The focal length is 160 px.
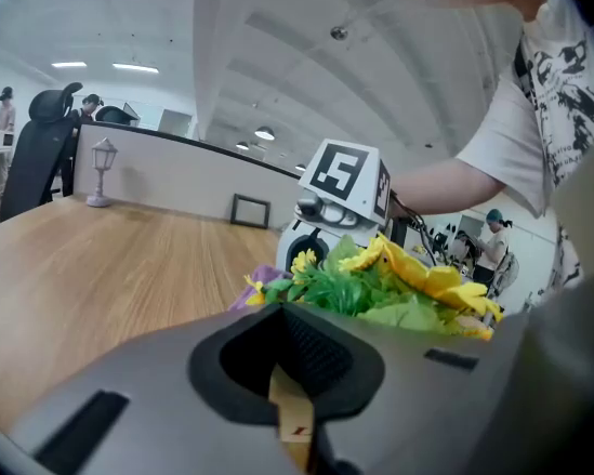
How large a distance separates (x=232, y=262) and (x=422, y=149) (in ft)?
19.579

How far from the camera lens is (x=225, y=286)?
9.37 inches

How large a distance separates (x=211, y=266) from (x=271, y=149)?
21.932 feet

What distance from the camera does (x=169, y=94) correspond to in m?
2.466

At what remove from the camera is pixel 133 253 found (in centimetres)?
19.9

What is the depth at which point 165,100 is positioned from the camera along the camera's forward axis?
2486 mm

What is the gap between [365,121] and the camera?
3765mm

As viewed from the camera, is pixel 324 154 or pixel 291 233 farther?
pixel 291 233

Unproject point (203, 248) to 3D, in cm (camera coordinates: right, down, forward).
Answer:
(-20.2, 2.7, 32.3)

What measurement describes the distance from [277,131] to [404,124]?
157.85 inches

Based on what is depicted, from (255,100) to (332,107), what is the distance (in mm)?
2152

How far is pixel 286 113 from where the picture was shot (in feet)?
13.331

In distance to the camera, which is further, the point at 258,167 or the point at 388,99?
the point at 388,99

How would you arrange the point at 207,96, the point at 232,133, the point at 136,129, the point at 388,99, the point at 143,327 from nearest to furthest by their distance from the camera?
the point at 143,327 < the point at 136,129 < the point at 207,96 < the point at 388,99 < the point at 232,133

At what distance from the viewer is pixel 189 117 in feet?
10.238

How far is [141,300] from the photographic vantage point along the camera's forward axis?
0.457ft

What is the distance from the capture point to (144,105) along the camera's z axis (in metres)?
2.259

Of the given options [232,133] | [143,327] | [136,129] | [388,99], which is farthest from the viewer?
[232,133]

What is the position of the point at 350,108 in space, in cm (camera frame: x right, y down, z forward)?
(145.0, -325.6, 340.9)

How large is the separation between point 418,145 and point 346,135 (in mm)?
2264

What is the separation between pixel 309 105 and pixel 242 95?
189.7 cm

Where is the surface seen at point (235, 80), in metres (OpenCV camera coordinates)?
(-1.429, -3.876, 2.795)

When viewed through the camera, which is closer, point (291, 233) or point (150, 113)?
point (291, 233)
